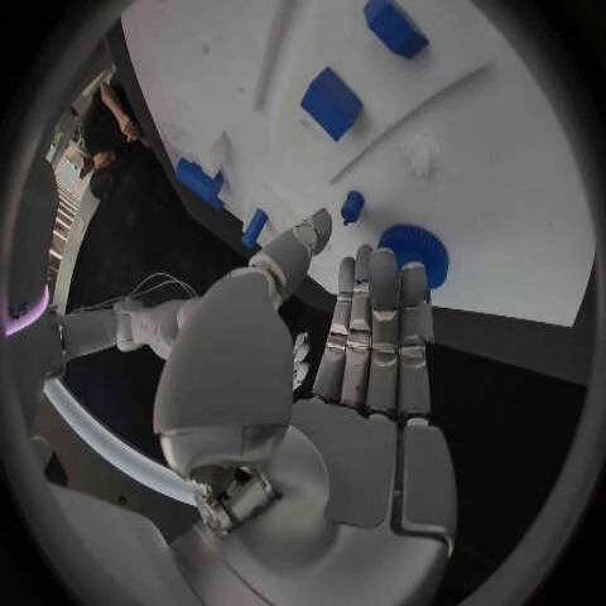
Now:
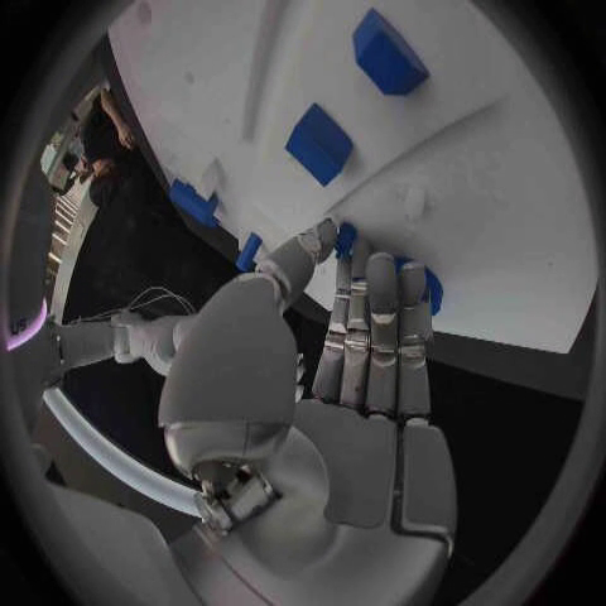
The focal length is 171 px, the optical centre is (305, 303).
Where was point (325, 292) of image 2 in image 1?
[328, 274]
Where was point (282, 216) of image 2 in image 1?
[289, 188]
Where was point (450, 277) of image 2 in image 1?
[455, 244]
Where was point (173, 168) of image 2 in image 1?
[181, 145]
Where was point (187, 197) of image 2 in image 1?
[193, 176]
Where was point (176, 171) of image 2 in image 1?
[183, 147]
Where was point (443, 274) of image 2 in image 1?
[449, 241]
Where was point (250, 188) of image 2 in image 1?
[258, 161]
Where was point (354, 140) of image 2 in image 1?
[363, 102]
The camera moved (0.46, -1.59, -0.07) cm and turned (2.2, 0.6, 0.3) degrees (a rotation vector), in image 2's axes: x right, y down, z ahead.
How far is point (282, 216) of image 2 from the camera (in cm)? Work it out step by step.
Same point in image 1: (289, 188)
Lens distortion: too large to triangulate
Depth ≈ 14.4 cm
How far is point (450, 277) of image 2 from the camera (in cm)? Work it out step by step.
Same point in image 1: (455, 244)
Lens distortion: too large to triangulate
Depth ≈ 9.1 cm
